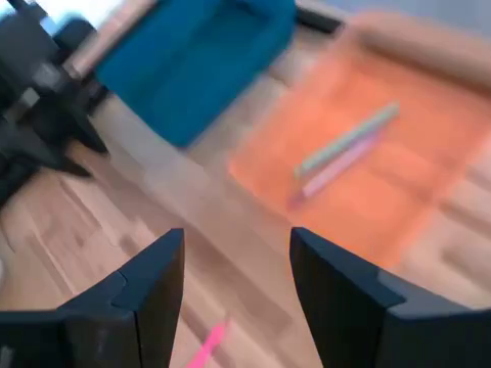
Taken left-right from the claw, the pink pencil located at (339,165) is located 138 mm to the right.
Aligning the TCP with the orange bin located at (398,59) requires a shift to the right.
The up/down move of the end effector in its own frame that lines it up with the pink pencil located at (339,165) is 58 mm down.
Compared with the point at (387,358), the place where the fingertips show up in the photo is higher.
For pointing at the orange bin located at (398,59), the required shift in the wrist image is up.
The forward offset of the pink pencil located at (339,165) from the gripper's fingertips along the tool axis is 274 mm.
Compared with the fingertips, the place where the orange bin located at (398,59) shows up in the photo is higher.
